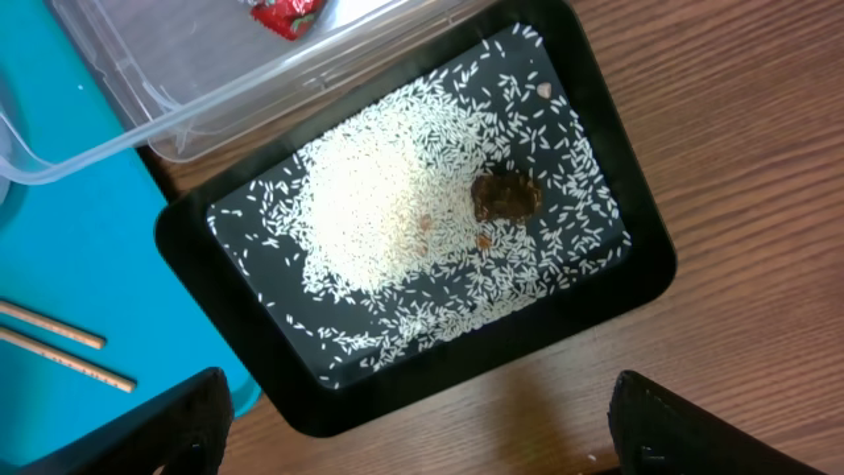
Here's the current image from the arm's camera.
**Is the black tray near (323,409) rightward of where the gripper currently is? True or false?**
False

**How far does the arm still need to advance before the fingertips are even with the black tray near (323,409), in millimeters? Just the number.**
163

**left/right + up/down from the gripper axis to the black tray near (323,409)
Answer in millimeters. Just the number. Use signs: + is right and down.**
[-72, 179]

